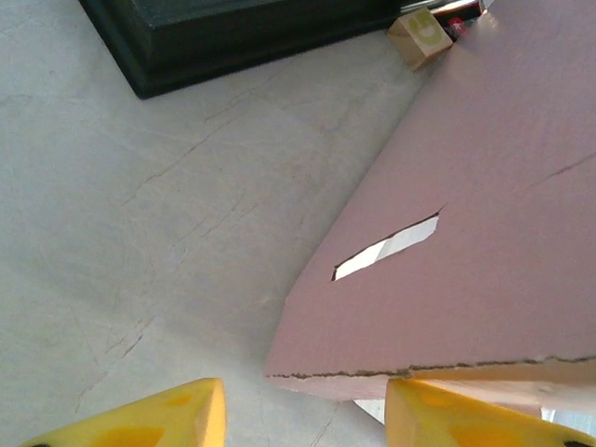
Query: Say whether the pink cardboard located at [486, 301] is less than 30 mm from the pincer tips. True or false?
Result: false
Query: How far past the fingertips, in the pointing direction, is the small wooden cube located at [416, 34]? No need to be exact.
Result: roughly 21 cm
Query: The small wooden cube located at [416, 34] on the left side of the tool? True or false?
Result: false
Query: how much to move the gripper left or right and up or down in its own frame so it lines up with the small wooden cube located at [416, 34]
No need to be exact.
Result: right 7 cm and up 8 cm
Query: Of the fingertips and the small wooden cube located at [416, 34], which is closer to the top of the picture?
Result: the small wooden cube located at [416, 34]
